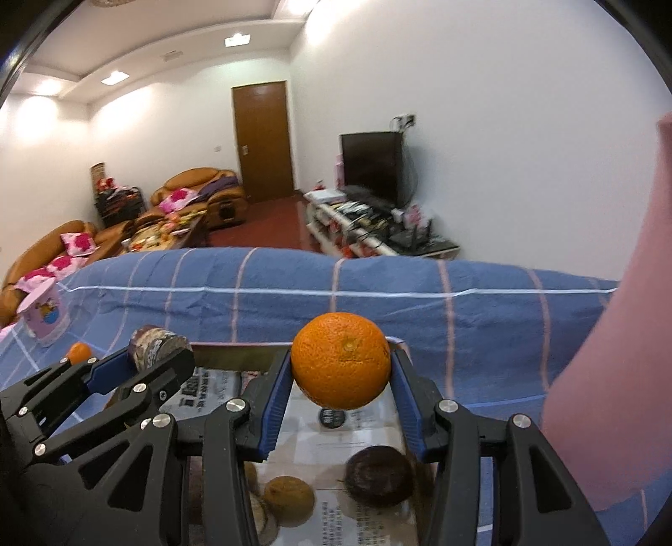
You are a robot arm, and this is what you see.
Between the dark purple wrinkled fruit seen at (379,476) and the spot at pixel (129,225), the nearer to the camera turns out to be the dark purple wrinkled fruit seen at (379,476).
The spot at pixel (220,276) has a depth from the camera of 22.9 centimetres.
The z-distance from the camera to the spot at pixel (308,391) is 10.1 centimetres.
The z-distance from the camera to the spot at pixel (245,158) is 356.7 centimetres.
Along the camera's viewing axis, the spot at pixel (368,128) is 167.0 centimetres out.
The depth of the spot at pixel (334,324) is 10.9 centimetres.
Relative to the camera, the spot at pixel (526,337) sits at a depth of 16.5 centimetres.
